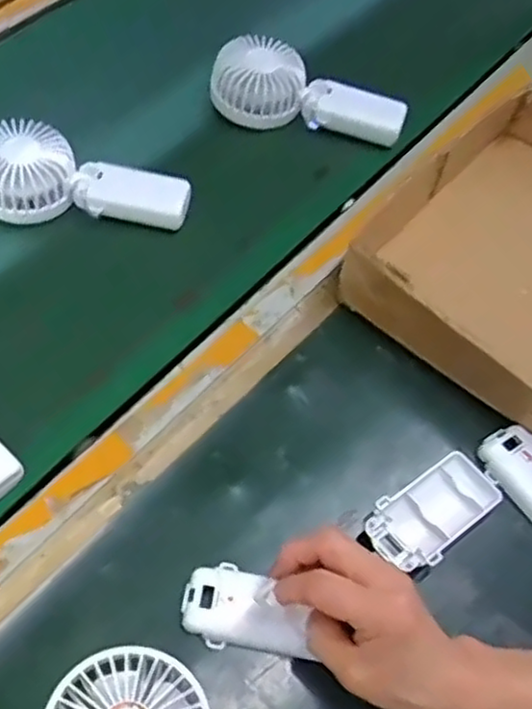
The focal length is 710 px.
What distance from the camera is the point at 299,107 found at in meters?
0.704

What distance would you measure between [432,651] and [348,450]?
173mm

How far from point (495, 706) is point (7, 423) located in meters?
0.433

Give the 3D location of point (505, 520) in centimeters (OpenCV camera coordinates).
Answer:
(16.7, 11.7, 49.7)

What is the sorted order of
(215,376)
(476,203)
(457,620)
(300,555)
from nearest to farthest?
1. (300,555)
2. (457,620)
3. (215,376)
4. (476,203)

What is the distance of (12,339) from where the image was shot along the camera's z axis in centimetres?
59.7

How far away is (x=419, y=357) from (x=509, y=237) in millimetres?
314

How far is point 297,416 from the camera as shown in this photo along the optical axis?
51.9 cm

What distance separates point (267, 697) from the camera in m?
0.402

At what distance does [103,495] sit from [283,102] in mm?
429

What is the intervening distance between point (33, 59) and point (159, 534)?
51.6cm

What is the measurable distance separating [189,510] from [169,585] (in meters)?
0.053

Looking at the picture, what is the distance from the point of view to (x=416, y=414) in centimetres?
54.4

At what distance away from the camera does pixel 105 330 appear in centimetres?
62.8

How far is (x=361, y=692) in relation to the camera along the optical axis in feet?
1.213

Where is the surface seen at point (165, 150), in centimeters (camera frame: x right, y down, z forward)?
(-9.8, -19.7, 70.9)

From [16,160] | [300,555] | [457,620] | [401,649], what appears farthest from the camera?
[16,160]

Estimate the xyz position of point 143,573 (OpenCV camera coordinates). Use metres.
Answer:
(-0.077, 0.138, 0.432)

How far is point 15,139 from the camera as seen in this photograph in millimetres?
599

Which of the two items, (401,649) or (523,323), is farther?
(523,323)

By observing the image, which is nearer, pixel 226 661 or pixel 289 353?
pixel 226 661

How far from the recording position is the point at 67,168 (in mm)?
606

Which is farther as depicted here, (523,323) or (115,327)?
(523,323)
